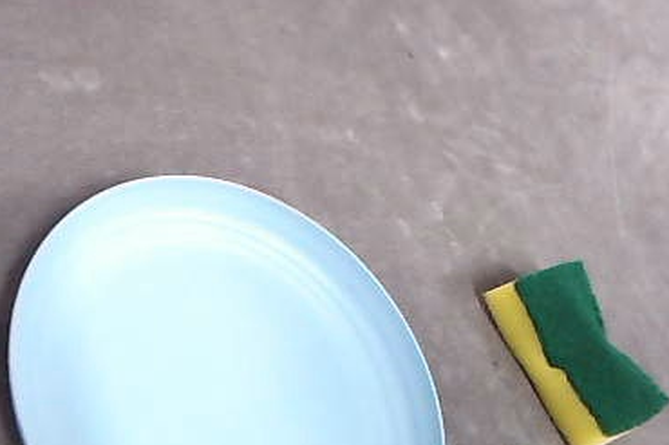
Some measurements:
**How wide does the hand have to open to take the sponge at (595, 393) (cm)?**
4.7 centimeters.

**I'd like the distance from the camera to the sponge at (595, 393). (in cm)**
44.5 centimeters.

**What's the camera's distance to the plate at (226, 395) (cm)?**
35.5 centimeters.

**The sponge at (595, 393) length (cm)?**
9.8 centimeters.

**If I drew a straight line from the plate at (226, 395) to the sponge at (595, 393), how long would it be (cm)?**
21.6 centimeters.

